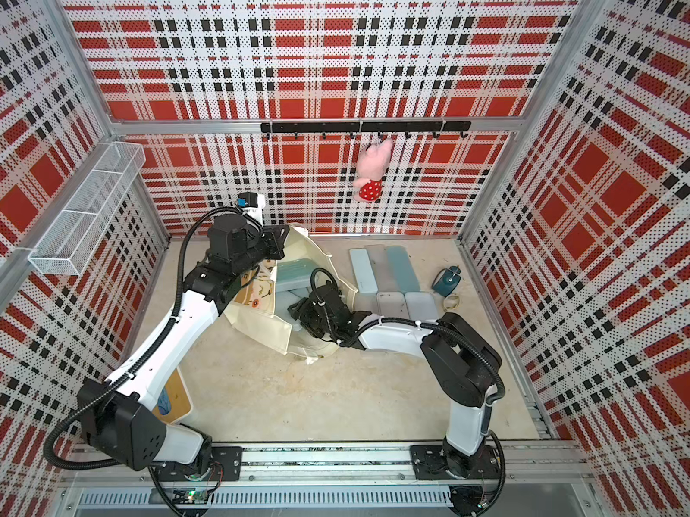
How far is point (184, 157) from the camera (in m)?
1.014
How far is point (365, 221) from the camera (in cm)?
126.4
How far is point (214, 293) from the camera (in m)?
0.525
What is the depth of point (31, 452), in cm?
65.7
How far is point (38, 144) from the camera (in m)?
0.685
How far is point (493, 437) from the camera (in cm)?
69.7
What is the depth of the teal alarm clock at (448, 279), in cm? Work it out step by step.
Physical size ≈ 10.3 cm
Endpoints: (436, 291), (460, 267)
Size in pixels = √((460 - 436)² + (291 - 267)²) = 34 px
Focal length ≈ 320 px
Depth = focal length · physical size / size in pixels = 320 · 10.3 / 34 = 96.9 cm
